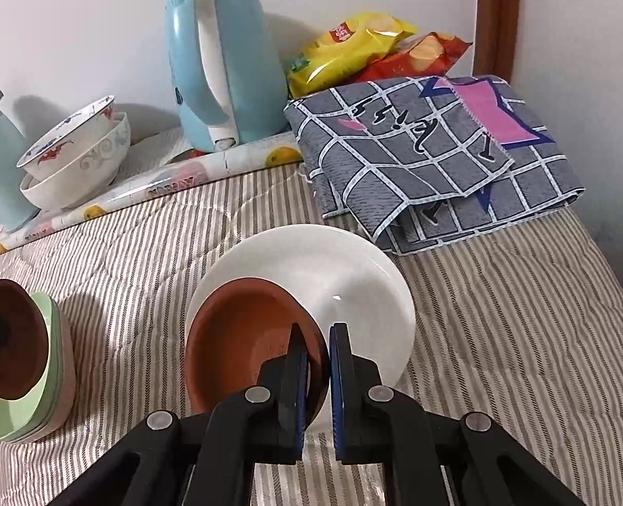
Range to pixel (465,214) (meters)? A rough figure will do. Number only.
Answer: 0.25
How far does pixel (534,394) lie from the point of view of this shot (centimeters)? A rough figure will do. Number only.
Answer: 16
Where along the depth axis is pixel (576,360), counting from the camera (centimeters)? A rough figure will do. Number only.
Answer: 16
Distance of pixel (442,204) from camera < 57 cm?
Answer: Yes.
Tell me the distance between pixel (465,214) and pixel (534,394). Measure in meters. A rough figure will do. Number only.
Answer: 0.16
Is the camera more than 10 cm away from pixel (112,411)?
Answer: Yes.
